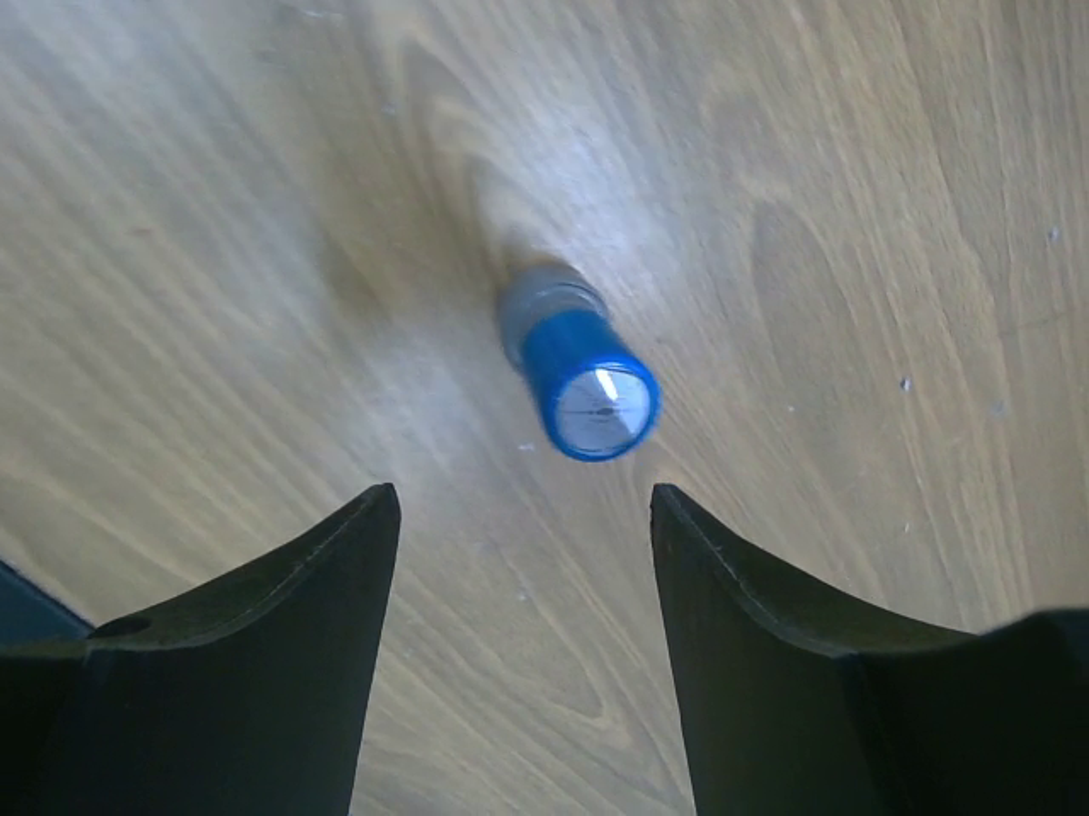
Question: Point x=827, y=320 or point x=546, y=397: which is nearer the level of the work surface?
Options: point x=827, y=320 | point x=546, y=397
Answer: point x=827, y=320

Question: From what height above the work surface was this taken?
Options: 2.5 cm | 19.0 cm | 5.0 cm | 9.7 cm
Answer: 19.0 cm

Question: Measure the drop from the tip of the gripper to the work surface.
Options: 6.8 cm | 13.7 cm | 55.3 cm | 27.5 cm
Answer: 6.8 cm

